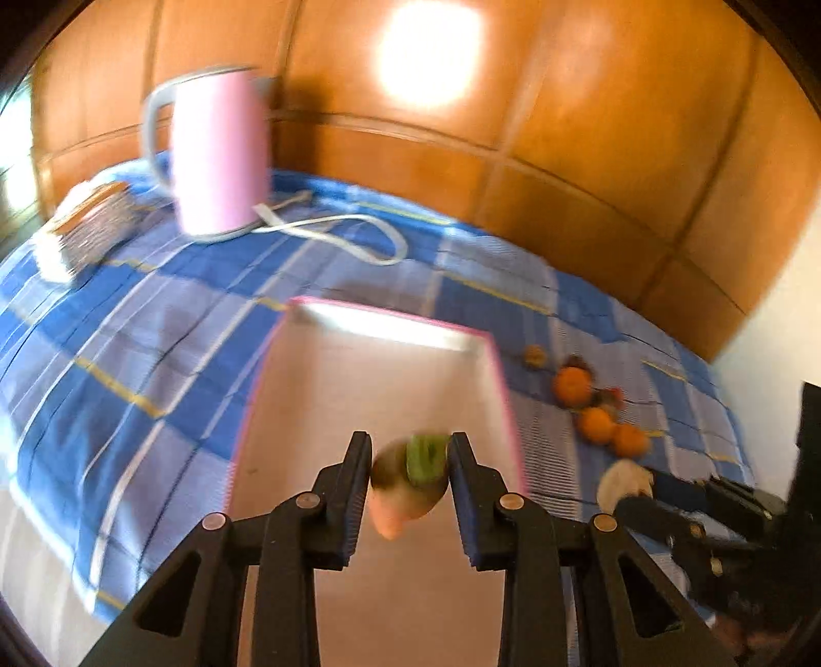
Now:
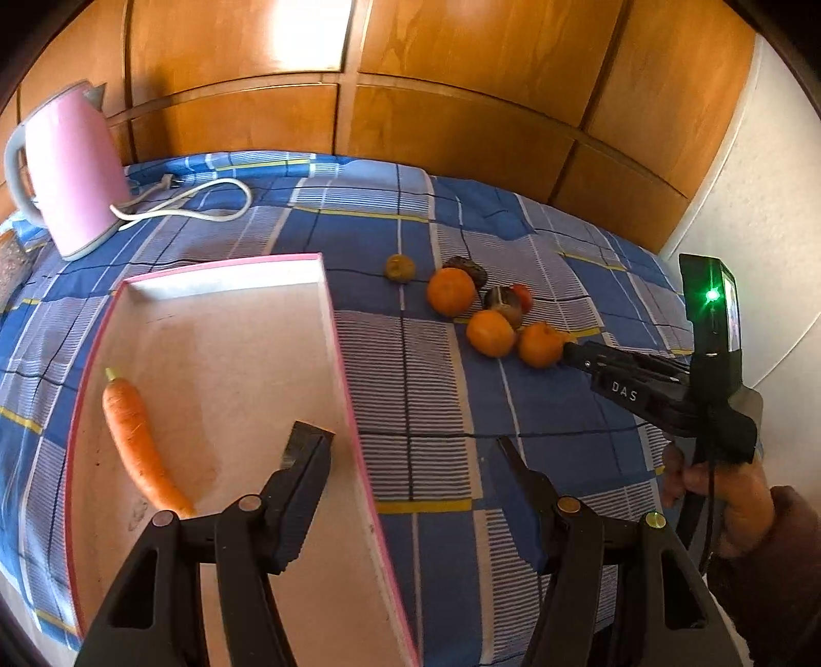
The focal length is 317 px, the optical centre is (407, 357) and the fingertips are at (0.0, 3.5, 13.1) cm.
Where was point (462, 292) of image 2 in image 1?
[583, 390]
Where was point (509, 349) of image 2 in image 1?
[608, 440]
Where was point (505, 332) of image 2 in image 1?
[607, 427]
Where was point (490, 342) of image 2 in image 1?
[596, 433]
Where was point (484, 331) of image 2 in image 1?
[593, 423]
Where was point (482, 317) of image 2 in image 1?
[591, 411]
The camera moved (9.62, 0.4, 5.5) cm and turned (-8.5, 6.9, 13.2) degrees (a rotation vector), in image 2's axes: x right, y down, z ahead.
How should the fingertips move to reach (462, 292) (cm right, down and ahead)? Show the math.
Match in image 1: (583, 390)
Lens distortion: too large to triangulate
Estimated depth ≈ 24.9 cm
Right of the camera = (x − centre x) × depth / focal length = (462 − 407) × 24.9 / 317 = 4.3 cm
Down from the camera = (y − centre y) × depth / focal length = (292 − 357) × 24.9 / 317 = -5.1 cm
From the fingertips = (right, down, depth) − fingertips = (4.3, -5.1, 24.9) − (0.0, 3.5, 13.1) = (4.3, -8.6, 11.8) cm
Would the fingertips close on that exact spot? no
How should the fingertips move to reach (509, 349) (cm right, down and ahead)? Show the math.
Match in image 1: (608, 440)
Lens distortion: too large to triangulate
Estimated depth ≈ 23.7 cm
Right of the camera ≈ 7.9 cm
Down from the camera ≈ -0.7 cm
From the fingertips = (right, down, depth) − fingertips = (7.9, -0.7, 23.7) − (0.0, 3.5, 13.1) = (7.9, -4.2, 10.6) cm
Would the fingertips close on that exact spot? no
